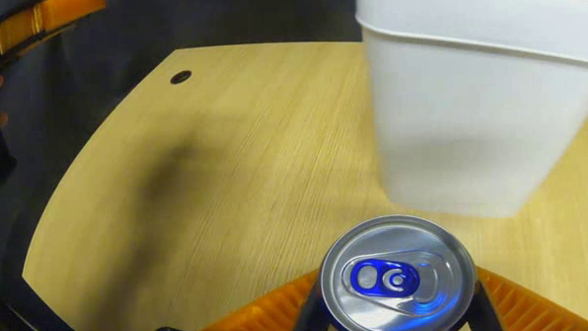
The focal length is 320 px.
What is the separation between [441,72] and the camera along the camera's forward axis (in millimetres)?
143

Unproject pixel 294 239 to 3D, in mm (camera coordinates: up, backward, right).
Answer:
(-75, -280, -2)

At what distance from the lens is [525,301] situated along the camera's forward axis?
80 millimetres

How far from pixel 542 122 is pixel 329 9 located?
430 mm

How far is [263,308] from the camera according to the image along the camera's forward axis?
0.109 m

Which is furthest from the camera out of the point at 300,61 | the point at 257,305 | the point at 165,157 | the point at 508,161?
the point at 300,61

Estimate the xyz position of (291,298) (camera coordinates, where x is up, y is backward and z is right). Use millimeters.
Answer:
(-59, -116, -4)

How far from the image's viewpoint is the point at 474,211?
242 mm

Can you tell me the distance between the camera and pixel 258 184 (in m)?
0.332

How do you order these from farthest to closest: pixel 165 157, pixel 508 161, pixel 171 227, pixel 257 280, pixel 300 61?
1. pixel 300 61
2. pixel 165 157
3. pixel 171 227
4. pixel 257 280
5. pixel 508 161

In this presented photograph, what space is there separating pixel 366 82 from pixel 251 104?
0.161m

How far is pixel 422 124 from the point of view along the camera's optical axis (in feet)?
0.598

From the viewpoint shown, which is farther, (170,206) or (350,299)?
(170,206)

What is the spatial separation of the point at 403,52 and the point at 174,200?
0.986ft

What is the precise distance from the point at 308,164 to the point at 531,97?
9.30 inches

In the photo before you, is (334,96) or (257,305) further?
(334,96)

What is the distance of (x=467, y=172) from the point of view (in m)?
0.202

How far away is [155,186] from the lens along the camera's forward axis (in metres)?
0.368

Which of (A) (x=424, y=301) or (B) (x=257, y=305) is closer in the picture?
(A) (x=424, y=301)

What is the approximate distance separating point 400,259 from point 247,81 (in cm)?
42.3

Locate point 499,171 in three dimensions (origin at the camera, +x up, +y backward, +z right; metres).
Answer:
(-0.007, -0.186, 0.141)

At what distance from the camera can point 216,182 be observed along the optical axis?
1.141 ft

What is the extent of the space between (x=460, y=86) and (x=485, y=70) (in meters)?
0.019
